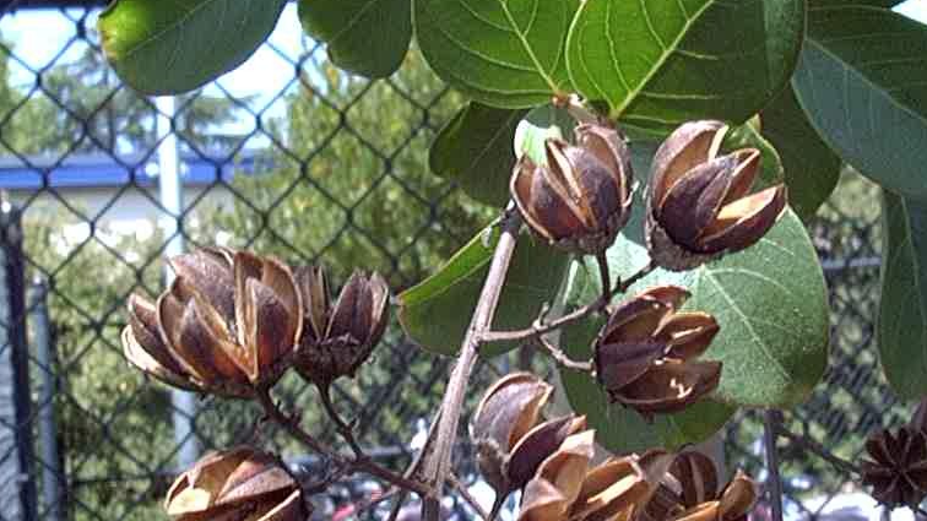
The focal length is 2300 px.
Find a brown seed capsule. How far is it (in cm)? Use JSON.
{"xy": [216, 324], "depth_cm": 18.4}
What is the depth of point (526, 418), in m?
0.185
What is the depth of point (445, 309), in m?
0.202
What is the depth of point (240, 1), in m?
0.210
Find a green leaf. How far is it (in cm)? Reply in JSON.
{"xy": [697, 12], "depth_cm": 19.0}
